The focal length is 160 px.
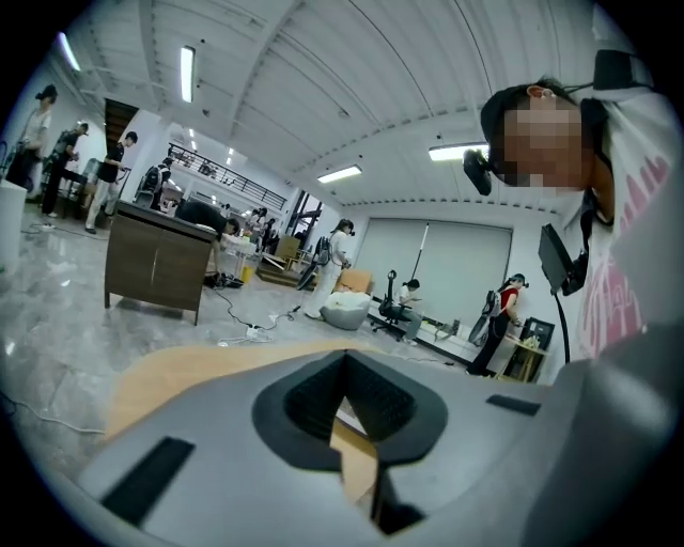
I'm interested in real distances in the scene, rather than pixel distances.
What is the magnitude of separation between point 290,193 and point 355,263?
13.658ft

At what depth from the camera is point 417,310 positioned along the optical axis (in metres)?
2.781

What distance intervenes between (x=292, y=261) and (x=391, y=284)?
2887 millimetres

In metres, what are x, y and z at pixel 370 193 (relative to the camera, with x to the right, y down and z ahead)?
(0.611, -1.789, 3.382)

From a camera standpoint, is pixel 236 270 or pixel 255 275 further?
pixel 255 275

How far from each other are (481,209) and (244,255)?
13.061 feet

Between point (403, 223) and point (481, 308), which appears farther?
point (403, 223)

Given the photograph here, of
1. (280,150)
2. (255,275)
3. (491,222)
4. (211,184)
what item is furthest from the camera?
(211,184)

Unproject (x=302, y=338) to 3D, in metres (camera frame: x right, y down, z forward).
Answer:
(-0.386, 0.625, 1.476)

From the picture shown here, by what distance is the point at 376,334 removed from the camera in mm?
2290

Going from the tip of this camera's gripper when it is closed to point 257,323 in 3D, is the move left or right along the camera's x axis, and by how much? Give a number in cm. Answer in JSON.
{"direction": "left", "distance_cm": 82.6}

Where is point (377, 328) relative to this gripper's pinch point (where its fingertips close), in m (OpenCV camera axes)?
(0.531, 0.801, 2.296)

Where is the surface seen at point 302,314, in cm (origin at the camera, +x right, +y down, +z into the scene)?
(-53.8, 55.3, 210.2)

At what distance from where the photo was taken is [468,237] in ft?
7.932

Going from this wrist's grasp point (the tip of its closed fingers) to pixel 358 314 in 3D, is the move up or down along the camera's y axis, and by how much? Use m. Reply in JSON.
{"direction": "down", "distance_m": 0.499}

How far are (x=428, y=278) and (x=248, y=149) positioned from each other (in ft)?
14.585

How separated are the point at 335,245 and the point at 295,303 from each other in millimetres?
1133

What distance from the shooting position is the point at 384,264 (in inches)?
136.69

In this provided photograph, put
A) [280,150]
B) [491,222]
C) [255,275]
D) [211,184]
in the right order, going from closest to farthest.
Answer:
[491,222] → [280,150] → [255,275] → [211,184]

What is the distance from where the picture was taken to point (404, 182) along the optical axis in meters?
2.569

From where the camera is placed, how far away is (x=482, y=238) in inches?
88.46

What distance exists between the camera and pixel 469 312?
7.234 ft

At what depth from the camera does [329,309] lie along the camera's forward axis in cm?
211.0

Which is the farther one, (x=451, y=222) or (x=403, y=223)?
(x=403, y=223)

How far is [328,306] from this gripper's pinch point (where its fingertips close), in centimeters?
210.4

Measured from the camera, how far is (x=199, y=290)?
0.898 meters

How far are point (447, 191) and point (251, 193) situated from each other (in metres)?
5.983
